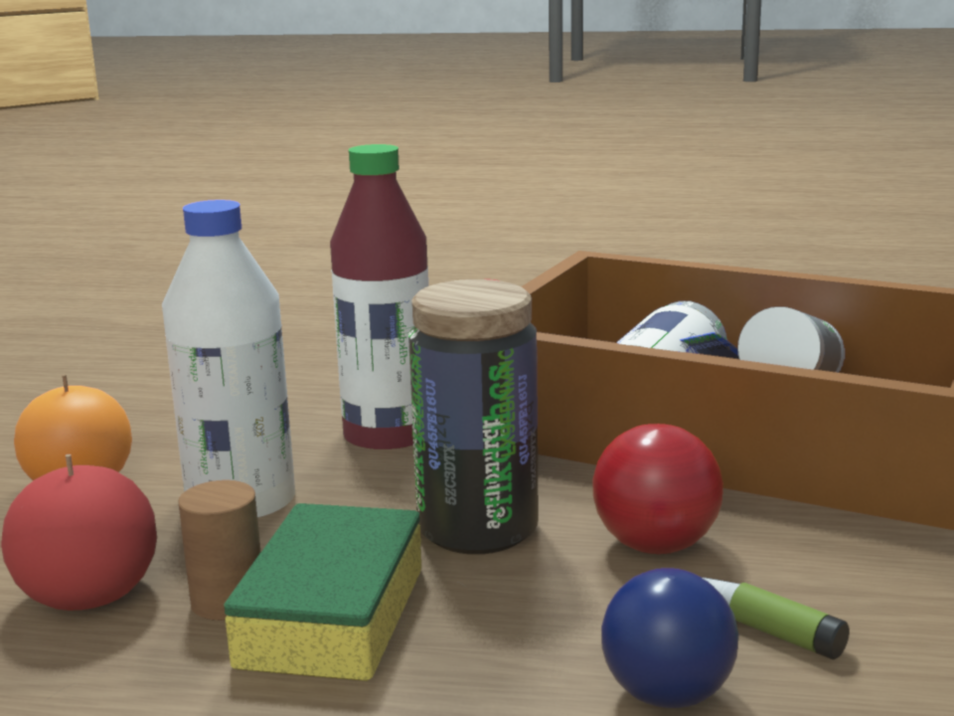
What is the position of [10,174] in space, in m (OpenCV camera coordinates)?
(-0.636, -0.250, 1.666)

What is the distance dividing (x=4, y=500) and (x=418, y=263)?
11.03 inches

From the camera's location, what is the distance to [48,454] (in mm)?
687

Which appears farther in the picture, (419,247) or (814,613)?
(419,247)

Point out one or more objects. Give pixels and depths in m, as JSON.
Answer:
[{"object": "marker", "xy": [785, 619], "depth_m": 0.547}]

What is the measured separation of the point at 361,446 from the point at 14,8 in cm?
178.7

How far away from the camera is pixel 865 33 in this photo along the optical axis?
126.52 inches

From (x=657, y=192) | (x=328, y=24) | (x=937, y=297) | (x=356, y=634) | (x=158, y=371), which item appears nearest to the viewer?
(x=356, y=634)

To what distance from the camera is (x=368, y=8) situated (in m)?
3.57

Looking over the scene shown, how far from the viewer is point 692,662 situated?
48.2 centimetres

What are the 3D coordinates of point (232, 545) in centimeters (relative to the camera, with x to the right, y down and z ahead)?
(-11.5, 8.8, 57.2)

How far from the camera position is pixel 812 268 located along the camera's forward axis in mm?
1130

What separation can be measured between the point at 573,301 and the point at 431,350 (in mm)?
307

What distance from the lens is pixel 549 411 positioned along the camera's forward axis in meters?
0.74

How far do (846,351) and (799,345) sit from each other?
0.14 metres

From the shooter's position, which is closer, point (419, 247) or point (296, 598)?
point (296, 598)

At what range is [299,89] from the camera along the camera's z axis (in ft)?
7.96

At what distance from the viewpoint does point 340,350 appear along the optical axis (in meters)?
0.76
